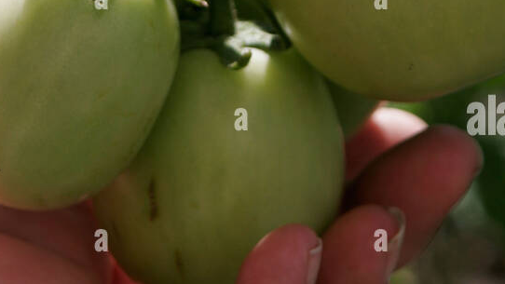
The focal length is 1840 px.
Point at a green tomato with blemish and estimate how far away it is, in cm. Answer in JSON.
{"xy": [225, 173], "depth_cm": 36.3}
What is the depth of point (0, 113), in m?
0.34
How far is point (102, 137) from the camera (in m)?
0.35
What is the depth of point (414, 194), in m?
0.41
